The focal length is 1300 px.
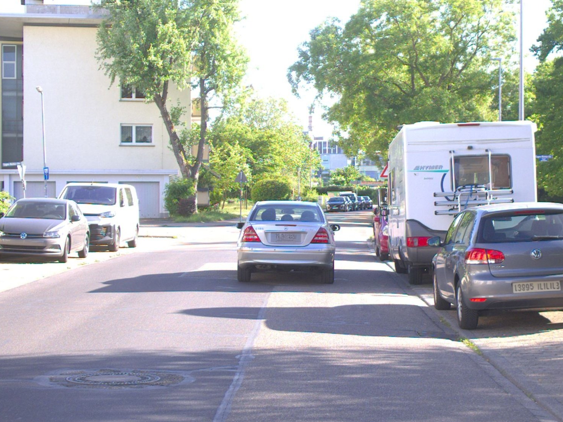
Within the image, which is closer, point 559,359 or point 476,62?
point 559,359

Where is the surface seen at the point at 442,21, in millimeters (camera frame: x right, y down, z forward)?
(8781, -10268, 70915)

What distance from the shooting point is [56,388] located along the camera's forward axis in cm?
1058

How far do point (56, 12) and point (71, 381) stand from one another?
229 feet

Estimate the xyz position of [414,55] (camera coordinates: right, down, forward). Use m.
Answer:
(7.70, -8.95, 75.26)

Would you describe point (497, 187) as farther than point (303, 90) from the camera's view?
No

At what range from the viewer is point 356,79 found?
235 ft

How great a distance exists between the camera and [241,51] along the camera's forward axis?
3016 inches

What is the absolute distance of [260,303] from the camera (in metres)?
18.5

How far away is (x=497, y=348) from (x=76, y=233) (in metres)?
16.9

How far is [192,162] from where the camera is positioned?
78573 mm

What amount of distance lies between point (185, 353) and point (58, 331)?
8.48ft

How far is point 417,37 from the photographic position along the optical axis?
68.3 meters

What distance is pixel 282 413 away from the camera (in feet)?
30.9

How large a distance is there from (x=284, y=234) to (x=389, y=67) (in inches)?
2093

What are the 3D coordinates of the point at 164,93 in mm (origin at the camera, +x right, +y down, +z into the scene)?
(-6688, -6697, 74778)

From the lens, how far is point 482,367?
1244 cm

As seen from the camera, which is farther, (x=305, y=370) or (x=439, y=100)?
(x=439, y=100)

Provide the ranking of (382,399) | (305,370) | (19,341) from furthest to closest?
(19,341) → (305,370) → (382,399)

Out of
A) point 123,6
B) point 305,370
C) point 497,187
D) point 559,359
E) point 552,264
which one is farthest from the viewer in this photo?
point 123,6

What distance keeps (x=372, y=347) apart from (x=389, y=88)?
188 feet

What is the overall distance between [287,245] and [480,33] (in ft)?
174

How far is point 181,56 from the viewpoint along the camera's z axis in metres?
76.2
